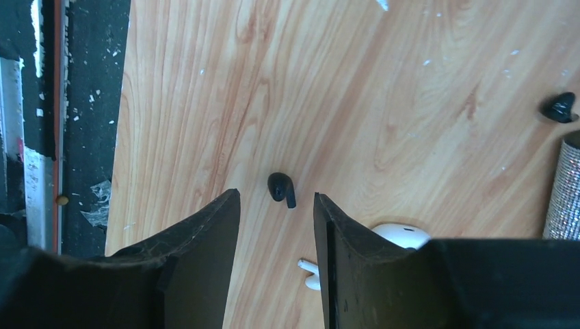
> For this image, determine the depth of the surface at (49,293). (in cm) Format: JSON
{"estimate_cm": 3.6}
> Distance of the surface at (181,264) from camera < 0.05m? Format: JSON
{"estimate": false}
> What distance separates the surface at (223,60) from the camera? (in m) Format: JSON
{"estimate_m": 0.159}
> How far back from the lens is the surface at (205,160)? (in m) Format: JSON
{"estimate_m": 0.185}
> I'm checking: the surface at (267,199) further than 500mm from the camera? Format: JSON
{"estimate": false}
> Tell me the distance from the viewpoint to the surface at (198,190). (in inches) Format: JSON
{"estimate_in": 7.6}
